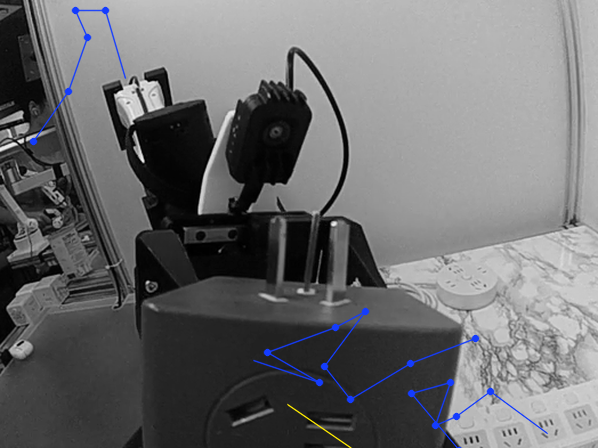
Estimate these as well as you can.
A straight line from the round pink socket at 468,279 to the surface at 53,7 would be 89.4 cm long.
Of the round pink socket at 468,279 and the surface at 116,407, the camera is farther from the round pink socket at 468,279.
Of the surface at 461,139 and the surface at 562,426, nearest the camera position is the surface at 562,426.
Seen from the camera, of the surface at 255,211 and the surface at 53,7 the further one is the surface at 53,7.
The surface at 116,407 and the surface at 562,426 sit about 56.0 cm from each other.
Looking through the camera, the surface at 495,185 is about 75.6 cm away.
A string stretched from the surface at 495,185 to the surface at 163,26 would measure 71.6 cm.
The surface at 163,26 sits 61.7 cm from the camera.
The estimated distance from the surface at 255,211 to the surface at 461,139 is 60.6 cm.
